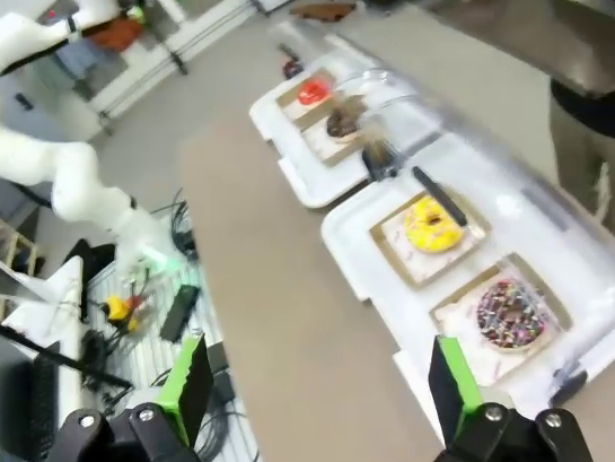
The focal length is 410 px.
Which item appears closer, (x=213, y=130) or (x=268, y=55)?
(x=213, y=130)

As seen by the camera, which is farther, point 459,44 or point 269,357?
point 459,44

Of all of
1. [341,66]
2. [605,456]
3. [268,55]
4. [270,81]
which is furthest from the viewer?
[268,55]

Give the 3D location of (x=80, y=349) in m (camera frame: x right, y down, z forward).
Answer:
(-0.632, 0.331, 0.990)

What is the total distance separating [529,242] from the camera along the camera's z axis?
0.479 m

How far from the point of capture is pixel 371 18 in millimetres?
2823

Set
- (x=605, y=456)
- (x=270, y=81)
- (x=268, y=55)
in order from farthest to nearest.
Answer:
1. (x=268, y=55)
2. (x=270, y=81)
3. (x=605, y=456)

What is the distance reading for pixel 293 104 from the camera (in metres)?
0.969

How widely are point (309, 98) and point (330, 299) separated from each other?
0.494 metres

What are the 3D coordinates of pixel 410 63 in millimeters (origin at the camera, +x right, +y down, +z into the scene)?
(620, -1004, 2277)

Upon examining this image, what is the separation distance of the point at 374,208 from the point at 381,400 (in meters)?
0.312

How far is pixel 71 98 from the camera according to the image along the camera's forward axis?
3.617 m

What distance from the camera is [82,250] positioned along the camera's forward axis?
5.429ft

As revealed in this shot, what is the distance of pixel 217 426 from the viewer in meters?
0.738

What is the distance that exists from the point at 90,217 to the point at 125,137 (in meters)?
3.095

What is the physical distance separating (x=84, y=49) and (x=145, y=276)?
337.7 centimetres

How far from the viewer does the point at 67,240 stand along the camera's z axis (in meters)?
3.114

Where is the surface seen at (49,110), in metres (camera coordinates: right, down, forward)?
(-2.664, -1.254, 3.518)

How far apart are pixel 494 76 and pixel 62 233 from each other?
3.565 m

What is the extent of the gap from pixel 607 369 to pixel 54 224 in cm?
418.8

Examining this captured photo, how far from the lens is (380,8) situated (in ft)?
9.447

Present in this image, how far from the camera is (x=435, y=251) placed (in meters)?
0.569

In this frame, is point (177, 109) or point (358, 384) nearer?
point (358, 384)
